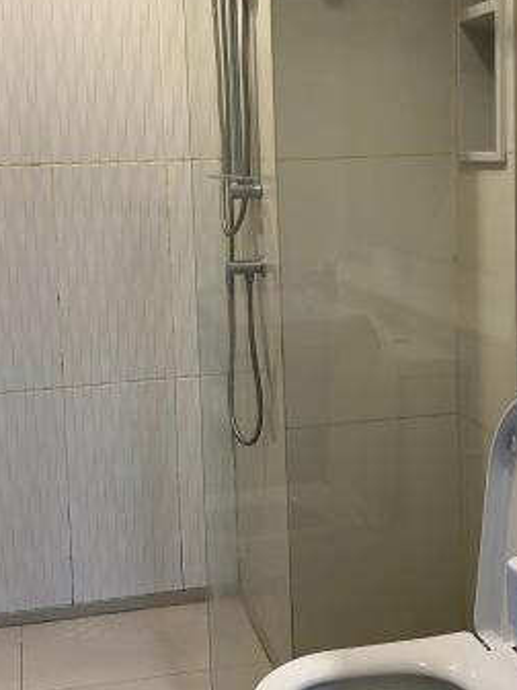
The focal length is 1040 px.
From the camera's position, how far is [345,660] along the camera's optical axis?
1.93m

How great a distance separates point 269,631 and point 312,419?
51cm

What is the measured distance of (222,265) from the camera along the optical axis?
91.3 inches

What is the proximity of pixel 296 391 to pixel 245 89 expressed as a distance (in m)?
0.67

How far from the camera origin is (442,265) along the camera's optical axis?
91.3 inches

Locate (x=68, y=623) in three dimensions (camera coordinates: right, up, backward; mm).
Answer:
(-564, -822, -3219)

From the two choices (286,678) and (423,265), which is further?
(423,265)

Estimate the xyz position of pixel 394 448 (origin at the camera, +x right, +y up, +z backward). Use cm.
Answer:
(31, -23, -239)

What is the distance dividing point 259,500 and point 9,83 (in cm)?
138

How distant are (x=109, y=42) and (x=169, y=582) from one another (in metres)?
1.63

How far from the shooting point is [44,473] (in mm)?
3116

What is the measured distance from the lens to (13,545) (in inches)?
124

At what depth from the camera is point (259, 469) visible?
2.37m

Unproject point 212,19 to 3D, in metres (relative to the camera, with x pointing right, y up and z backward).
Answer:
(-0.10, 0.71, -2.23)

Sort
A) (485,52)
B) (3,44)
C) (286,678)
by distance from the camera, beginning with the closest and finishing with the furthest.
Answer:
(286,678) < (485,52) < (3,44)

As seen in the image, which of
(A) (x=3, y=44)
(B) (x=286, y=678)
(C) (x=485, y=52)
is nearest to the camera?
(B) (x=286, y=678)

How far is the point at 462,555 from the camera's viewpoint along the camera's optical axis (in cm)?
244

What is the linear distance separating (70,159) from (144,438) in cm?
85

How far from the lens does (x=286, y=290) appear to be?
227 cm

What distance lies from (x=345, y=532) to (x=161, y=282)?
41.0 inches

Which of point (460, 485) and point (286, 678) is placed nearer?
point (286, 678)

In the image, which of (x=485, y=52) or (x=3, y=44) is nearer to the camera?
(x=485, y=52)

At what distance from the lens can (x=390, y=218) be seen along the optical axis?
227cm
